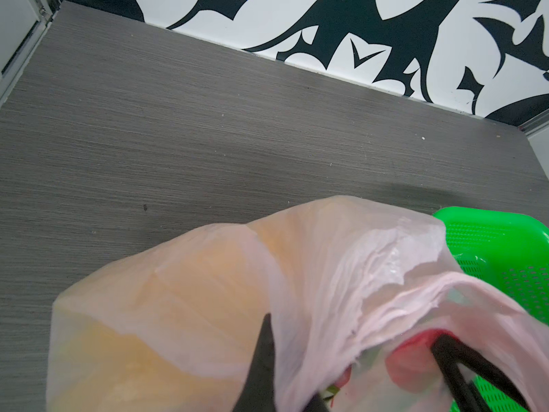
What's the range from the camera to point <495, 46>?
Around 0.477 m.
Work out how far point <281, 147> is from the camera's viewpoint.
Around 0.396 m.
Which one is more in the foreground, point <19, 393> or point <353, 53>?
Point <19, 393>.
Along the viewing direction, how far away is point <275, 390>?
Around 0.063 m.
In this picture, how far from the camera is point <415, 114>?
Around 0.535 m.
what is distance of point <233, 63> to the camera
Around 0.435 m.
